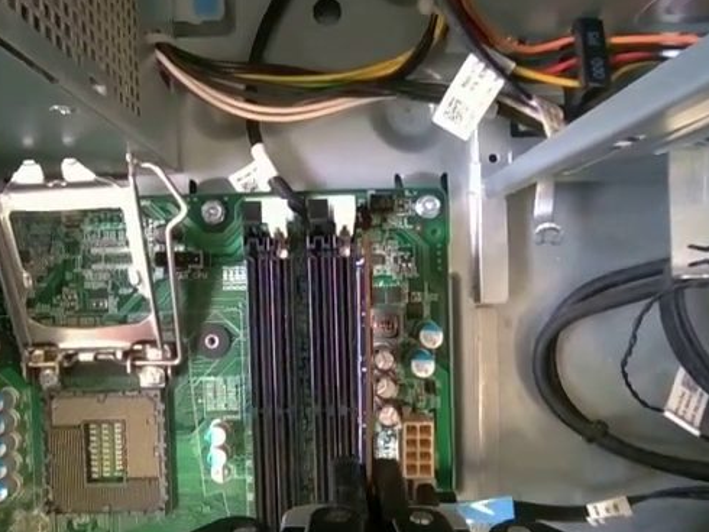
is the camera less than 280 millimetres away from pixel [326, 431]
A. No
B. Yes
B

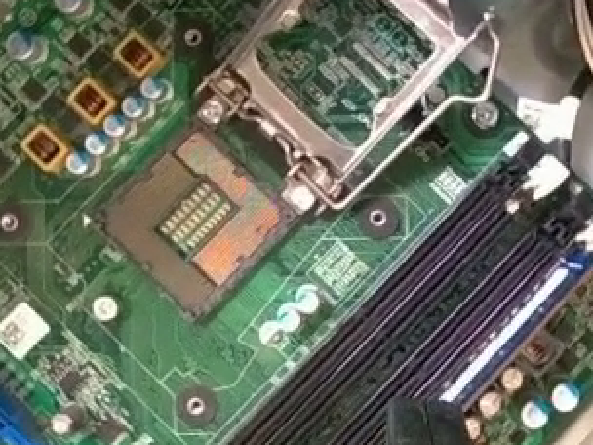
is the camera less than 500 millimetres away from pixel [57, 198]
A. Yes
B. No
A

